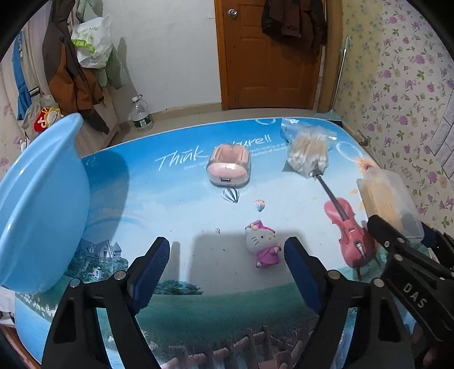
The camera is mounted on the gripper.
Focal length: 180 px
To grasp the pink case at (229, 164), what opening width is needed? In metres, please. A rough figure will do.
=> 0.04 metres
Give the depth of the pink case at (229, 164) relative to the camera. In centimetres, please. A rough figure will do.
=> 16 centimetres
